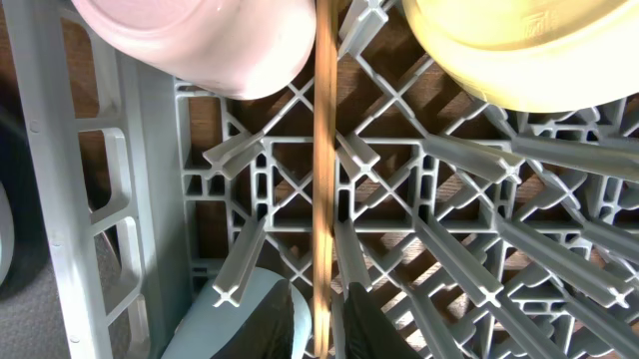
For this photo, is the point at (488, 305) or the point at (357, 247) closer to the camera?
the point at (357, 247)
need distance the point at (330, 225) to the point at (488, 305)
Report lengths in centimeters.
12.3 cm
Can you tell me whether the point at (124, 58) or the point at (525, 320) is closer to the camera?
the point at (124, 58)
